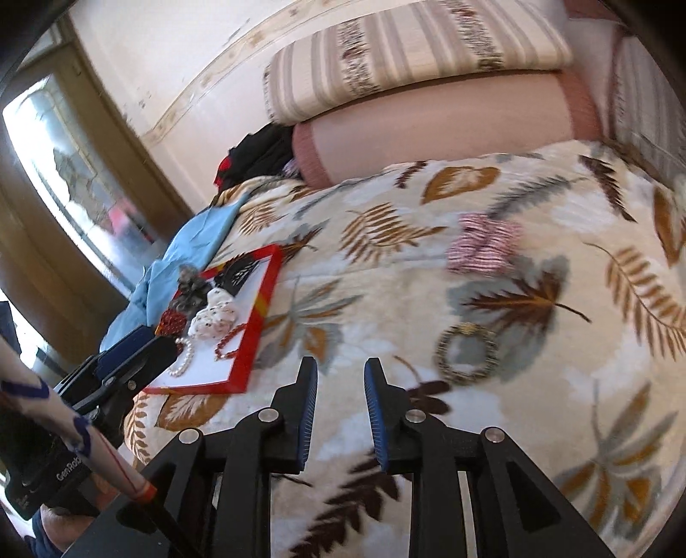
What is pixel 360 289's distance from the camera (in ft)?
1.058

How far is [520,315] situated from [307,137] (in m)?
0.635

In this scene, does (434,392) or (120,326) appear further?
(120,326)

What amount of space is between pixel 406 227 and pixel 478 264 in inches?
5.65

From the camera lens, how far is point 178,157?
3.488ft

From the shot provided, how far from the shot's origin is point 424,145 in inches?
19.33

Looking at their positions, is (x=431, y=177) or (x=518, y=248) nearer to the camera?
(x=518, y=248)

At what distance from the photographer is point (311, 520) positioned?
15.7cm

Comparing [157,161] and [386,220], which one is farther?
[157,161]

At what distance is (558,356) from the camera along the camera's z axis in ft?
0.527

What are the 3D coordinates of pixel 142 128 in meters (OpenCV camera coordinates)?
(-1.035, -0.882, 0.874)

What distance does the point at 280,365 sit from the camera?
0.292 metres

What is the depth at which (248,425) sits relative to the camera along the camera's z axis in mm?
67

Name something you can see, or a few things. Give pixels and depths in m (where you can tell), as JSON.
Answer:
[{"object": "patterned hair ring", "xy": [467, 354]}, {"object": "pink striped scrunchie", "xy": [485, 245], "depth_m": 0.249}]

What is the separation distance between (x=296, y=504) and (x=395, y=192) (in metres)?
0.478

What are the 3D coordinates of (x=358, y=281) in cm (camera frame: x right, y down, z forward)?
(2.5, -1.8, 33.2)

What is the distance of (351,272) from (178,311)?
1.064 feet

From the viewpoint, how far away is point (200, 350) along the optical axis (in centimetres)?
36.2
